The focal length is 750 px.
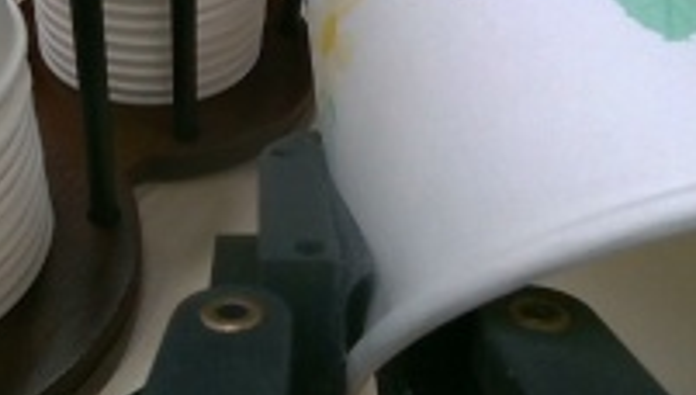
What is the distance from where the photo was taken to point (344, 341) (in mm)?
76

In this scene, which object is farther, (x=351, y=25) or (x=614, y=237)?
(x=351, y=25)

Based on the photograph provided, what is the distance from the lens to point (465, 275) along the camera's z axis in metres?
0.070

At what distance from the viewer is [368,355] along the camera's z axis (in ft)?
0.241

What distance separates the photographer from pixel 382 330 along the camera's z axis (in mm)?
73

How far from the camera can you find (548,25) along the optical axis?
77mm

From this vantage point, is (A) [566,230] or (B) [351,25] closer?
(A) [566,230]

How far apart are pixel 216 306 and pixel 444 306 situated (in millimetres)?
20

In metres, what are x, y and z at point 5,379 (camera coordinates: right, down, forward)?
(-0.073, 0.039, 0.156)

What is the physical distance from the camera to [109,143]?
17.1cm

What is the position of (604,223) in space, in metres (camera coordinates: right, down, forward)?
(0.021, 0.002, 0.064)

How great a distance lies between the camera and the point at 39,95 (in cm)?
21.7

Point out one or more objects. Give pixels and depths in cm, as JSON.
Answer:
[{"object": "cup", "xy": [611, 74], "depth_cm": 7.2}]

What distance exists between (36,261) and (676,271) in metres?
0.134

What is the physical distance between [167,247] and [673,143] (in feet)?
0.511

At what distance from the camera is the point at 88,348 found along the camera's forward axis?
0.164 m

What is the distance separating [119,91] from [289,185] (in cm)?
14.5

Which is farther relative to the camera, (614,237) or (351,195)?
(351,195)
